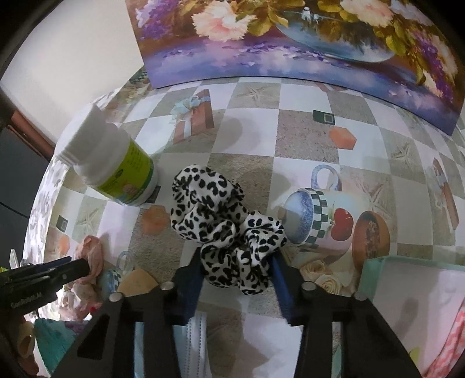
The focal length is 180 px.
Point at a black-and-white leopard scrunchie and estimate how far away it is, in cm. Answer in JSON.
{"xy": [221, 215], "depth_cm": 11.1}
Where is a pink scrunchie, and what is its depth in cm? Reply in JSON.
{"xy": [90, 259], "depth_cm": 13.1}
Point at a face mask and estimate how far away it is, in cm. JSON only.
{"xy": [192, 343], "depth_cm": 9.1}
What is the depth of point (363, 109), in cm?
16.0
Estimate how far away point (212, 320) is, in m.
0.117
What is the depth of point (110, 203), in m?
0.177
